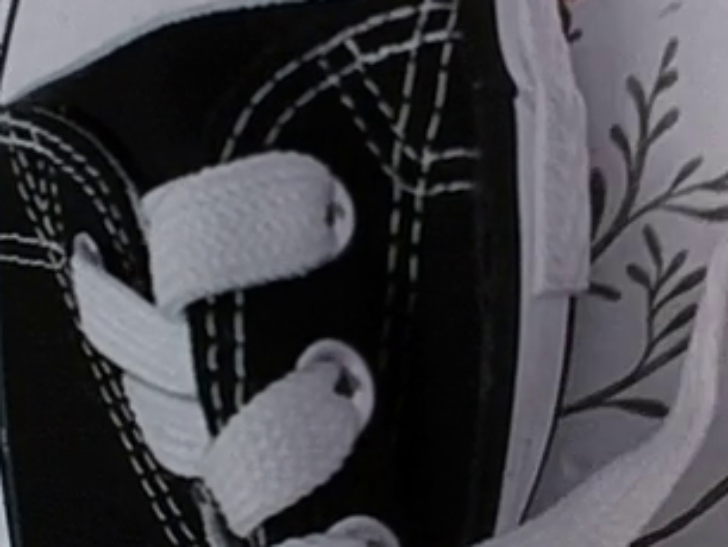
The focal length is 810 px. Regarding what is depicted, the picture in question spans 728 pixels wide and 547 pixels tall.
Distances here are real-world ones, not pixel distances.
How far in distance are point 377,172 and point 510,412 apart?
0.085ft

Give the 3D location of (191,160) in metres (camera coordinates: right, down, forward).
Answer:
(-0.016, -0.011, 0.075)

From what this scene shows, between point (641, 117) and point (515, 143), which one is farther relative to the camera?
point (641, 117)

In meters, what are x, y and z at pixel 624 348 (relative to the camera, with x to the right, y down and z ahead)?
(0.034, 0.010, 0.101)

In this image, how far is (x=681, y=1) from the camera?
3.90 inches

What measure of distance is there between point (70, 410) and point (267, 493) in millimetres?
45

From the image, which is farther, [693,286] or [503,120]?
[693,286]

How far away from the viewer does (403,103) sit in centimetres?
7.3

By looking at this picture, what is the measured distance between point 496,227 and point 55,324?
2.38 inches

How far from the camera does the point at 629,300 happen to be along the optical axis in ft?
0.331

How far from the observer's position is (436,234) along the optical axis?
0.074 metres

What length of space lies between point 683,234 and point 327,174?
52 mm

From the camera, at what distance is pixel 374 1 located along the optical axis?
74mm

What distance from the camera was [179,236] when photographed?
7.1cm

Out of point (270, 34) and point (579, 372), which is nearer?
point (270, 34)

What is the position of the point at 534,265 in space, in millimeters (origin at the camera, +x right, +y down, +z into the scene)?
(16, -1, 76)

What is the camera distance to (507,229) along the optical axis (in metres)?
0.075

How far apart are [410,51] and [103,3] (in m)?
0.040

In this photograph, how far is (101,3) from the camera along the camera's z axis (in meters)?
0.090

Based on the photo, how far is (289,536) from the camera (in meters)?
0.067

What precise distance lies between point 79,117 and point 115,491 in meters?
0.045
